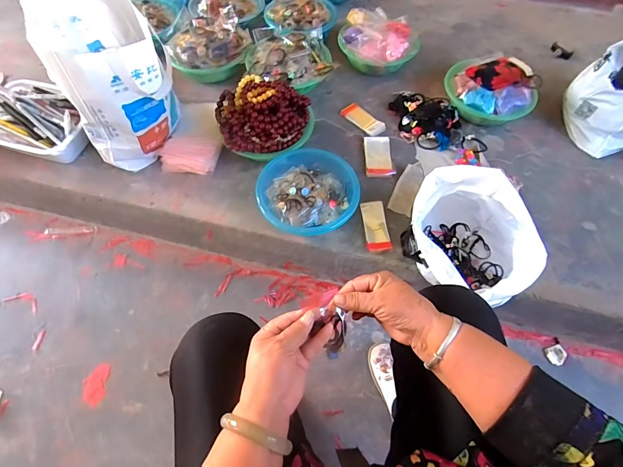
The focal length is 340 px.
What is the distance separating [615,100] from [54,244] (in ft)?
5.157

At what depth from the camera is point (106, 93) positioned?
0.694 meters

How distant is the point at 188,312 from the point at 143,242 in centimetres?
26.7

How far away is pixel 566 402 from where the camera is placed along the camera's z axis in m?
0.315

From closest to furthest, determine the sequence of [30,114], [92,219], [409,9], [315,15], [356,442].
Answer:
[356,442] < [30,114] < [92,219] < [315,15] < [409,9]

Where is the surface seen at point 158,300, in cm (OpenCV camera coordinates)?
(-40.3, 17.7, 90.4)

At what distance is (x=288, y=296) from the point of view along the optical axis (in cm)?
91.7

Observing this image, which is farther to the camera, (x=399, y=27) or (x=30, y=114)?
(x=399, y=27)

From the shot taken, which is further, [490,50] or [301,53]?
[490,50]

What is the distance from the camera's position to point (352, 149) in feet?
3.020

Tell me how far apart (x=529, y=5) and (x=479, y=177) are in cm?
117.1

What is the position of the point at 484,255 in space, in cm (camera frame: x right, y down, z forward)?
(38.5, 5.1, 75.6)

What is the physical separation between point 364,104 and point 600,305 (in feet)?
2.485

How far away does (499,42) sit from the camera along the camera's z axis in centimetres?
114.6

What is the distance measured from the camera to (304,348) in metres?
0.400

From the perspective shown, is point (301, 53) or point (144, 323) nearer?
point (144, 323)

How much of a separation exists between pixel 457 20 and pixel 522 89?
0.506 metres

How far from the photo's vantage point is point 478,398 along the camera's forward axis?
33.6 cm

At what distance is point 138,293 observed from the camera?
0.918m

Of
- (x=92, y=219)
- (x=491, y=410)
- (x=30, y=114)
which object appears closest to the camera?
(x=491, y=410)

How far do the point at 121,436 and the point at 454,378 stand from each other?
764 millimetres

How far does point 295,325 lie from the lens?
383 millimetres

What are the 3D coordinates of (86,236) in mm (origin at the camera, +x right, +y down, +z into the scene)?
(-657, 10, 1010)
